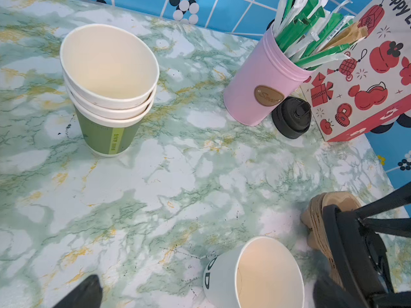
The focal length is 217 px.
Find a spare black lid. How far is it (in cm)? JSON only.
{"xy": [292, 116], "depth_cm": 48.2}
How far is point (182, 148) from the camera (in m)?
0.38
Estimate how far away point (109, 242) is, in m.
0.28
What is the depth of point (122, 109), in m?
0.21
